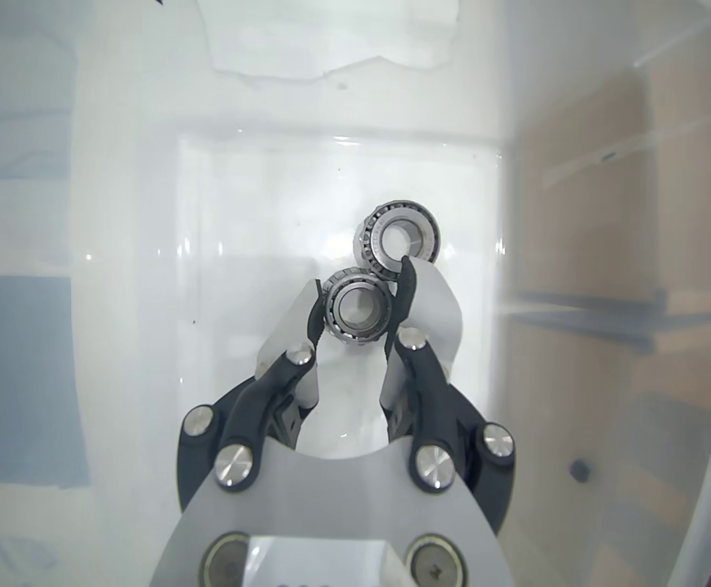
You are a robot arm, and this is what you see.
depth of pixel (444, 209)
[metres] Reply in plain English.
I'd estimate 0.140 metres.

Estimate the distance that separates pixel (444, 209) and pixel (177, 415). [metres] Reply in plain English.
About 0.176 metres, straight-line.

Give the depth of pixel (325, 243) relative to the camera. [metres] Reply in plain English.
Maybe 0.136 metres.

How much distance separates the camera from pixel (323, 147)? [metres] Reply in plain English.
It's roughly 0.133 metres from the lens.

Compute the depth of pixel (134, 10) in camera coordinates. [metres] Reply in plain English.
That's 0.120 metres.

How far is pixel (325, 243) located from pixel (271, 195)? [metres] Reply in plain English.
About 0.035 metres, straight-line.

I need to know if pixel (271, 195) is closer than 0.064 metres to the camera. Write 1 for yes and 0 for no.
0

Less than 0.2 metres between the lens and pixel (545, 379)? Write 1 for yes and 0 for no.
1

